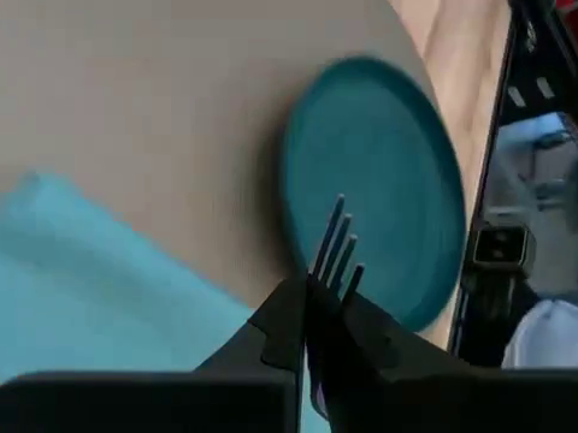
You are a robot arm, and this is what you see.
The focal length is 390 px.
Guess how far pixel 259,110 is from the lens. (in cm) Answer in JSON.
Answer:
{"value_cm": 24.6}
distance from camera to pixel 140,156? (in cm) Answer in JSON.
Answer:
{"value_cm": 19.3}
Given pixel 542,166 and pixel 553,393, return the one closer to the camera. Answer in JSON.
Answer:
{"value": "pixel 553,393"}
